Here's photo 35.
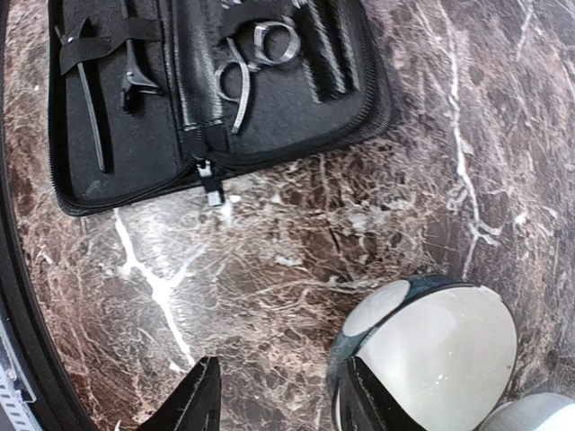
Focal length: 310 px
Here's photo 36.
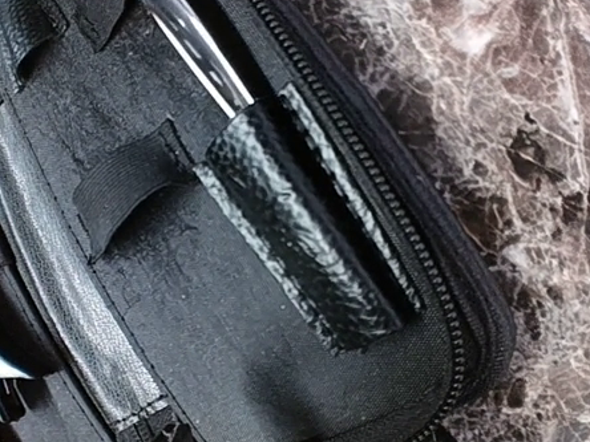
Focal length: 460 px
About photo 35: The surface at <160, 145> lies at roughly 17.0 centimeters from the camera.
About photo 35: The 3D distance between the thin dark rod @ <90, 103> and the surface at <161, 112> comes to 5.3 centimeters.
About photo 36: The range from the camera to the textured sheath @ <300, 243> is 9.3 centimeters.
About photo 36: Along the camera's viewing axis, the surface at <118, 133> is 11.3 centimeters out.
